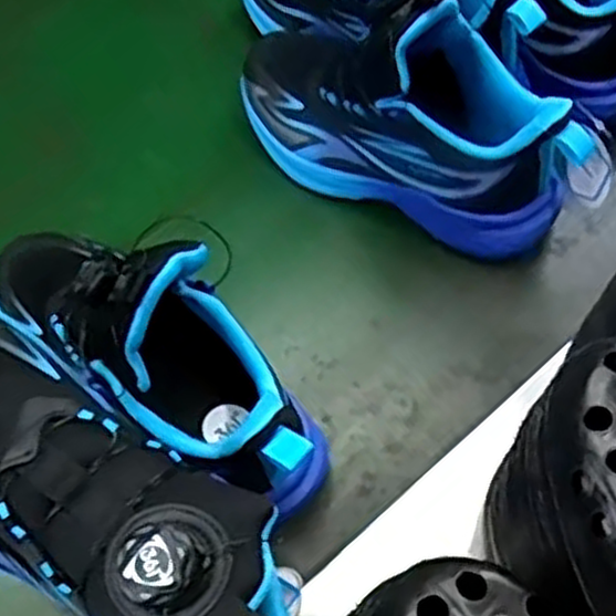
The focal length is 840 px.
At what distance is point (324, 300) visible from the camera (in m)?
0.533

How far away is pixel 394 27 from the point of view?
458 millimetres

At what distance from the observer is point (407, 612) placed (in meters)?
0.261

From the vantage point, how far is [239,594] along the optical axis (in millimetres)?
286

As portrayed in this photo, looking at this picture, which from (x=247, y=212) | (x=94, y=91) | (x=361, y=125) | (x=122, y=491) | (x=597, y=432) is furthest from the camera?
(x=94, y=91)

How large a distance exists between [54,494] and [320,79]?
0.326 metres

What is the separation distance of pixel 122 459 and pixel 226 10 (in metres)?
0.455

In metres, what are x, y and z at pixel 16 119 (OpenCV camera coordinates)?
(-0.211, -0.136, 0.636)

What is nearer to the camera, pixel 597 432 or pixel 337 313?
pixel 597 432

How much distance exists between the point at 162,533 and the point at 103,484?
0.143 feet

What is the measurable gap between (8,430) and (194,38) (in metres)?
0.424

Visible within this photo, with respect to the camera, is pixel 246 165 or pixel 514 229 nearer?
pixel 514 229

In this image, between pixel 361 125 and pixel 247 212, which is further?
pixel 247 212

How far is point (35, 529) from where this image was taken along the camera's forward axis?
1.041 feet

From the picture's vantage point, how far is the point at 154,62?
2.144ft

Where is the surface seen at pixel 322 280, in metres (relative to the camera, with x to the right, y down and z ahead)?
(0.009, -0.017, 0.540)

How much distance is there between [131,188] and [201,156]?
53mm

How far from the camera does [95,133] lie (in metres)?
0.624

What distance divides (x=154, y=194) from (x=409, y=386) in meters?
0.218

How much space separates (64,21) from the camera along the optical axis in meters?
0.683

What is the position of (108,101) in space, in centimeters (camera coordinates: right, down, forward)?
(-14.6, -15.1, 64.1)

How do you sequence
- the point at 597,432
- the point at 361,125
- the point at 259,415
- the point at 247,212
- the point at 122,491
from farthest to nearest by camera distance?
the point at 247,212 → the point at 361,125 → the point at 259,415 → the point at 122,491 → the point at 597,432

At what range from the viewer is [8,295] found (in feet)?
1.586
